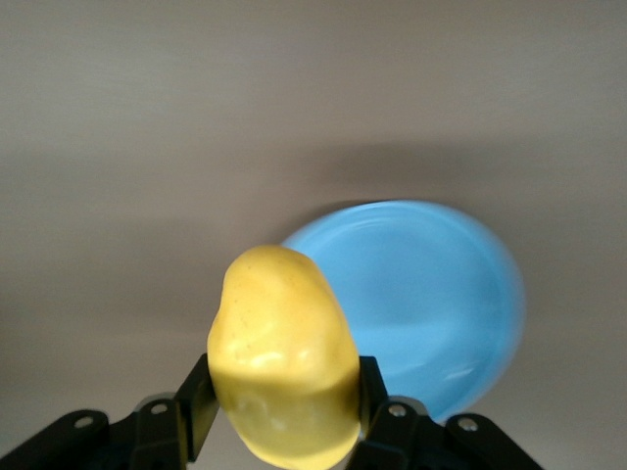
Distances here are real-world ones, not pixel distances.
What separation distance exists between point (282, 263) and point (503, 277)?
22.6 cm

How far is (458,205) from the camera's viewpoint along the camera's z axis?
28.5 centimetres

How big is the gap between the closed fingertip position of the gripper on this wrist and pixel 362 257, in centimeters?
14.1

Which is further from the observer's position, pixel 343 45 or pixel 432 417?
pixel 432 417

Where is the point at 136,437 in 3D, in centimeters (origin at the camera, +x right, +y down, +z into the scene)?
(-4.9, 5.5, 10.3)

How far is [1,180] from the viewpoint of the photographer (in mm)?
271

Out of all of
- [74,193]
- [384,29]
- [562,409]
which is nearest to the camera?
[384,29]

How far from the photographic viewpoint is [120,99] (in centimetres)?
25.8

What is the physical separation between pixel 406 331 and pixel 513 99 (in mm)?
191

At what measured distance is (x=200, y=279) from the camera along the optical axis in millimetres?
296

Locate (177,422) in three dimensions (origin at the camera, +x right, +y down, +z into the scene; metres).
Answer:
(-0.041, 0.055, 0.110)

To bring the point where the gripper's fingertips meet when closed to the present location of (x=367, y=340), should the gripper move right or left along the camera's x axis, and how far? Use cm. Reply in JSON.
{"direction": "right", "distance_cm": 5.3}

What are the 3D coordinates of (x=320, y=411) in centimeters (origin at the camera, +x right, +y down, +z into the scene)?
(0.2, 6.0, 13.0)

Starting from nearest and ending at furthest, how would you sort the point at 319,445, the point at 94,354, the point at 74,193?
the point at 319,445 < the point at 74,193 < the point at 94,354

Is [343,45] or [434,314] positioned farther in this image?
[434,314]

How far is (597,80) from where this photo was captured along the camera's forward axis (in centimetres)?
26.3

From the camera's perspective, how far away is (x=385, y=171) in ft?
0.908

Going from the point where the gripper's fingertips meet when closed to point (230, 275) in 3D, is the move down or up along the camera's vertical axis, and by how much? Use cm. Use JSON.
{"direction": "up", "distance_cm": 4.6}

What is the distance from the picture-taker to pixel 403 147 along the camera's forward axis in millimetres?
272

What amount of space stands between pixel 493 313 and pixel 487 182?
104 mm

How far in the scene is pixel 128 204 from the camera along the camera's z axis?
0.913 ft

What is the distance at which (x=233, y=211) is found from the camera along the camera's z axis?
0.282 metres

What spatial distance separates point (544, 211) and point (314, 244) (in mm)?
178

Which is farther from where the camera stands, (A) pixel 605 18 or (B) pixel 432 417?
(B) pixel 432 417

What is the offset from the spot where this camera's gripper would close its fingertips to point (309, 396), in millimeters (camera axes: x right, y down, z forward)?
(8, -6, -37)

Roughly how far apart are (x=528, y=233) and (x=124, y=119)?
31.0 cm

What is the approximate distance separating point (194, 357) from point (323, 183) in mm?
181
